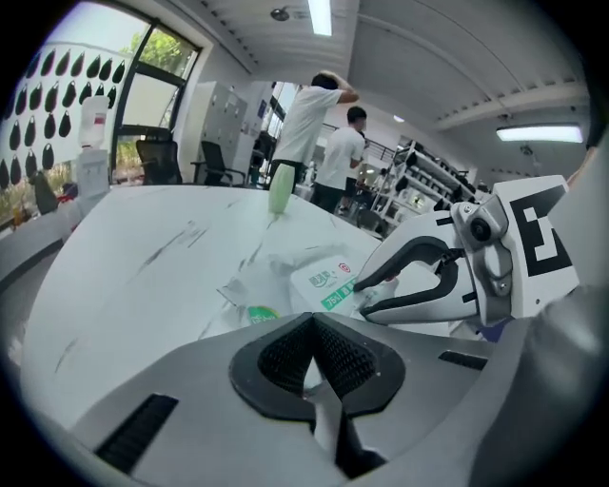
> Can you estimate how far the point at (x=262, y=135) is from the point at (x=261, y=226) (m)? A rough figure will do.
4.40 metres
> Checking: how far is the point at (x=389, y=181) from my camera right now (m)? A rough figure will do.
2.48 metres
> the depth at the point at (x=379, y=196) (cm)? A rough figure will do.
269 centimetres
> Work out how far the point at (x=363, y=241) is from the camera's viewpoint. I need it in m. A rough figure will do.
0.42 metres
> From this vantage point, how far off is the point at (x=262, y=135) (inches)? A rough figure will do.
131 inches
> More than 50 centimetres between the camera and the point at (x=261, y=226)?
no
